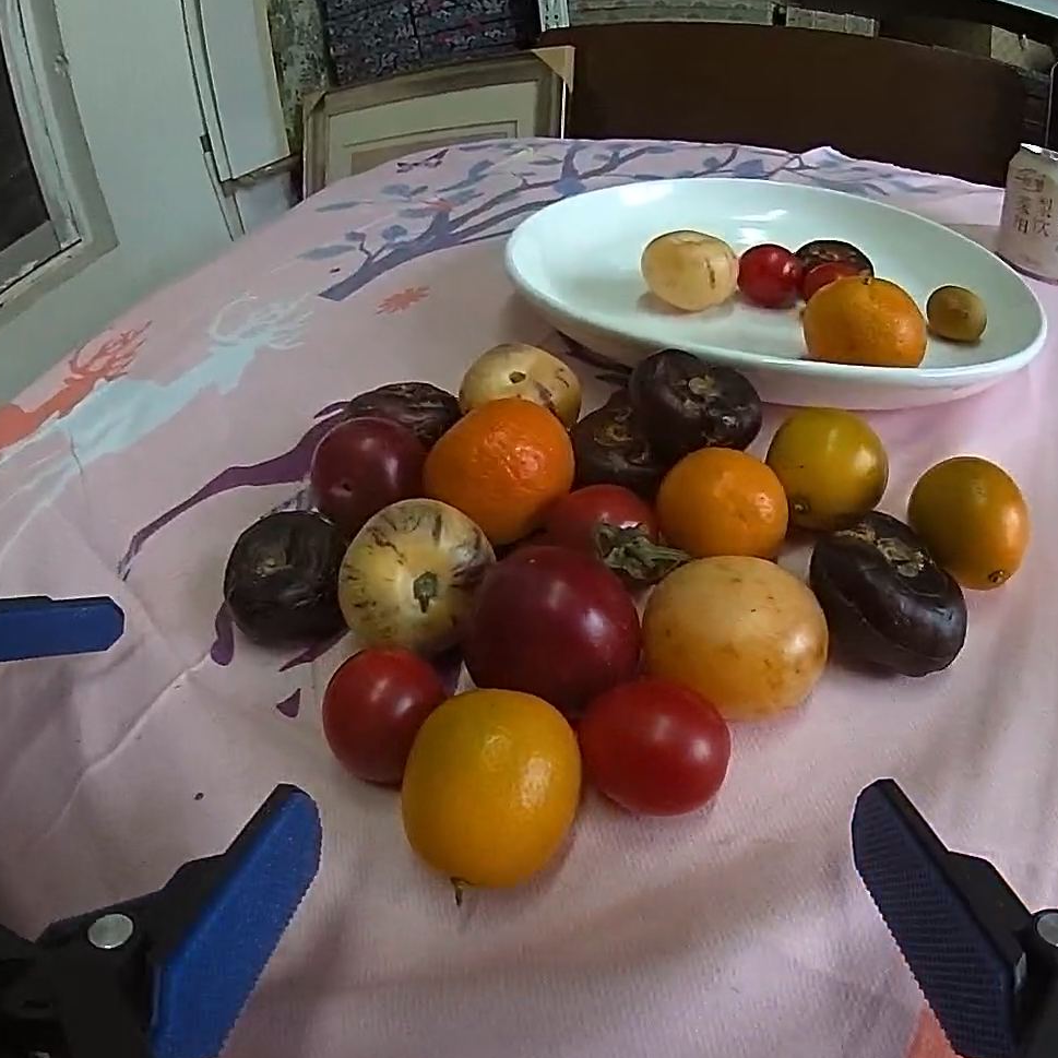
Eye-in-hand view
Query: The orange fruit at (494, 786) doesn't move. Which way, right or left, does the drink can at (1043, 213) need to travel in the image to reach it?
A: right
B: left
Result: B: left
Query: Suppose the drink can at (1043, 213) doesn't move. Would the orange fruit at (494, 786) have to travel farther from the camera or closer to the camera to reach it?
A: farther
B: closer
Result: A: farther
Query: On screen, relative to the orange fruit at (494, 786), is the drink can at (1043, 213) up or down?
A: up
B: down
Result: A: up
Query: Quick check: is the orange fruit at (494, 786) more than 3.1 inches wide?
A: Yes
B: No
Result: B: No
